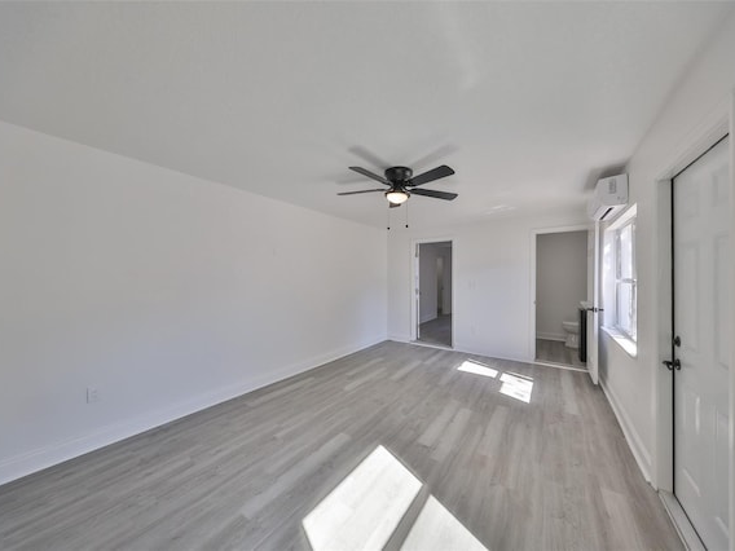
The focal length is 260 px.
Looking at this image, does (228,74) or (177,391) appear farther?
(177,391)

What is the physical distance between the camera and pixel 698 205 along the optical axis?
1350 millimetres

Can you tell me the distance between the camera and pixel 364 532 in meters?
1.48

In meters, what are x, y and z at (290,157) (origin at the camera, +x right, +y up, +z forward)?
(-0.66, 1.03, 2.34)

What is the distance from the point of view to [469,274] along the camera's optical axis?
16.0 feet

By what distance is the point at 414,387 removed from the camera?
3.36 meters

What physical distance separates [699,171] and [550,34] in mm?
1104

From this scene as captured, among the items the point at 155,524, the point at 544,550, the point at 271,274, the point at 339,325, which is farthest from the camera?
the point at 339,325

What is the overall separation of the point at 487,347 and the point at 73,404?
5.11m

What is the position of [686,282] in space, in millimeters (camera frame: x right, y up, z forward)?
(1866, -41, 1469)

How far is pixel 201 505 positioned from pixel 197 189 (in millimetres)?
2749

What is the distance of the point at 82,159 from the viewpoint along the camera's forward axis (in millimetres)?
2240

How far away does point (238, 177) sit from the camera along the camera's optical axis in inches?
113

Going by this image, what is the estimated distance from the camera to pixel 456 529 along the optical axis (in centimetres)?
147

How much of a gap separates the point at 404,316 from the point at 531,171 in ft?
12.2

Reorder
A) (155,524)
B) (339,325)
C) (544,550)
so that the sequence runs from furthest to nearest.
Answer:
1. (339,325)
2. (155,524)
3. (544,550)

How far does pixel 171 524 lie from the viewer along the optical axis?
159cm

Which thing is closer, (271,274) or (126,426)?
(126,426)

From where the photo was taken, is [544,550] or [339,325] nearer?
[544,550]

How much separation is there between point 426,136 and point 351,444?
255cm

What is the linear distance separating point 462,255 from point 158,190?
4.48 metres

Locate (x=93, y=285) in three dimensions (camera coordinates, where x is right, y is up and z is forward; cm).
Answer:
(-228, -8, 231)

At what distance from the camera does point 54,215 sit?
2.14 metres
